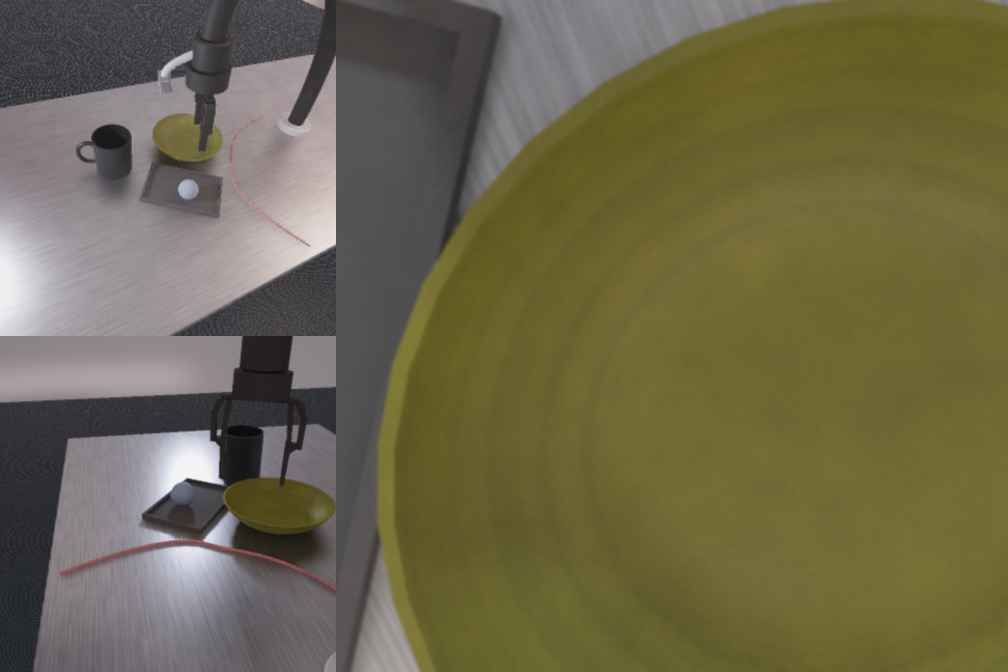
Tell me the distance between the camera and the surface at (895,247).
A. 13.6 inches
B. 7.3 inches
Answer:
B. 7.3 inches
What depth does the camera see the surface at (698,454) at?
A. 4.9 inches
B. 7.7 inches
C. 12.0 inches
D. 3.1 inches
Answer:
B. 7.7 inches
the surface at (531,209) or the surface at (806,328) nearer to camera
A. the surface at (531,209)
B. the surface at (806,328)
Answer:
A. the surface at (531,209)
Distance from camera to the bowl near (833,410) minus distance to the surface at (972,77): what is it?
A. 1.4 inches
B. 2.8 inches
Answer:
A. 1.4 inches
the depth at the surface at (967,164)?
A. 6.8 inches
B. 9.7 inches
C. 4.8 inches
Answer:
A. 6.8 inches
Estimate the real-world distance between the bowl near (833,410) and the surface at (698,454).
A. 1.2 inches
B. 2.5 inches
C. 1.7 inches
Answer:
A. 1.2 inches
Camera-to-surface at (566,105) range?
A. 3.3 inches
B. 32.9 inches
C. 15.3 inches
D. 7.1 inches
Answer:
D. 7.1 inches
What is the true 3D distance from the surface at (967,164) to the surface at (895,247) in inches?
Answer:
0.9 inches
